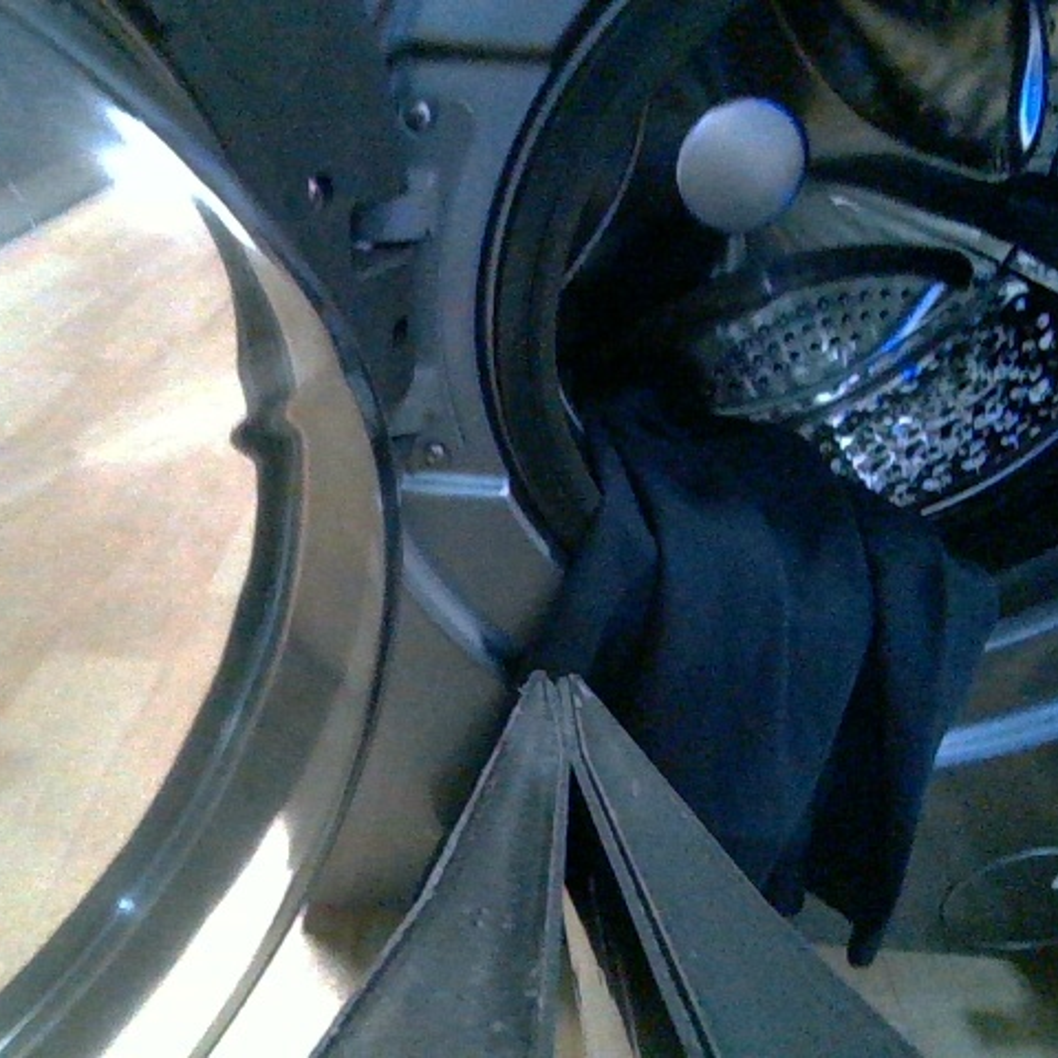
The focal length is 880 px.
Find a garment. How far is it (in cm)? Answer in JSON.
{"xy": [757, 640], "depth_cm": 45.9}
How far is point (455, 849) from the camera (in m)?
0.070
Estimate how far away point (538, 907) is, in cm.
6.6
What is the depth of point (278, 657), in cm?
31.6
